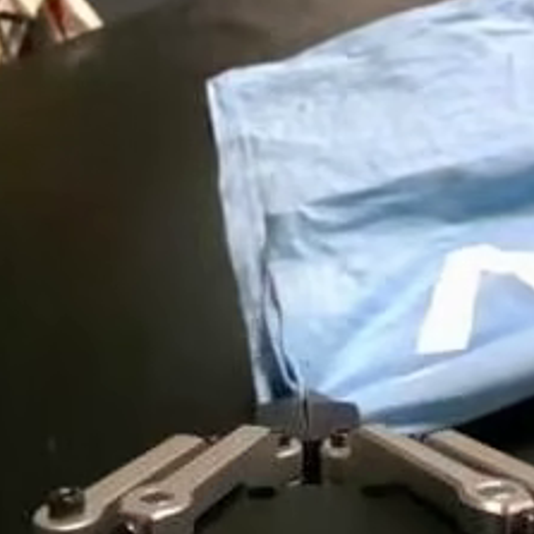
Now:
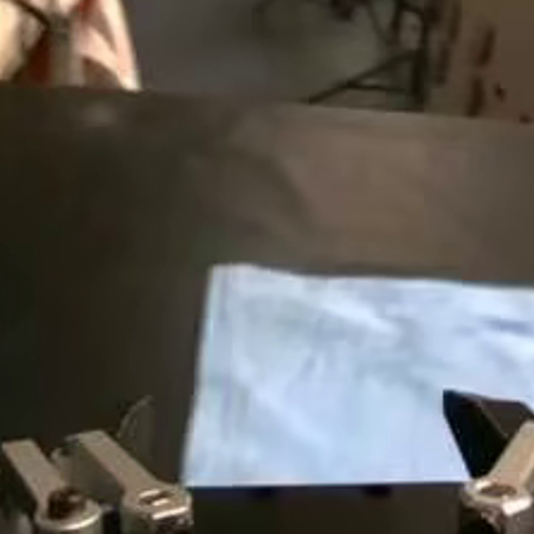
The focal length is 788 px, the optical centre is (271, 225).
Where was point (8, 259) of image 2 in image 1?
[40, 162]
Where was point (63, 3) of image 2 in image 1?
[30, 6]
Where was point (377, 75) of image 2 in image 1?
out of view
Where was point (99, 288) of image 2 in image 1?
[116, 148]
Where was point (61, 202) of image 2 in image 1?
[68, 113]
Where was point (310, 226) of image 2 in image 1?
[272, 40]
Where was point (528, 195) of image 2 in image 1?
out of view
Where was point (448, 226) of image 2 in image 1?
out of view
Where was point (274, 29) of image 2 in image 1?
out of view
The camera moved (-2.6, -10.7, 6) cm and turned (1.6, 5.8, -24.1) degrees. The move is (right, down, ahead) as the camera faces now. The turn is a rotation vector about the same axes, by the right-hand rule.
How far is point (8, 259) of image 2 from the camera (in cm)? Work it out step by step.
Match in image 1: (40, 162)
Lens distortion: small
Without the rotation = (40, 162) rotated by (-1.6, -5.8, 24.1) degrees = (-3, 74)
Parallax in y = 74 − 259 = -185 px
Pixels from centre = 74 − 225 = -151 px
Depth = (focal length × move down − pixels from centre × move ahead) ÷ parallax = (788 × (-10.7) − (-151) × 6) ÷ (-185) = (-8431.6 − (-906)) ÷ (-185) = -7525.6 ÷ (-185) = 40.7 cm
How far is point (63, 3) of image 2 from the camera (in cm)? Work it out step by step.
Match in image 1: (30, 6)
Lens distortion: small
Without the rotation = (30, 6) rotated by (-1.6, -5.8, 24.1) degrees = (55, -75)
Parallax in y = -75 − 3 = -78 px
Pixels from centre = -75 − 225 = -300 px
Depth = (focal length × move down − pixels from centre × move ahead) ÷ parallax = (788 × (-10.7) − (-300) × 6) ÷ (-78) = (-8431.6 − (-1800)) ÷ (-78) = -6631.6 ÷ (-78) = 85.0 cm
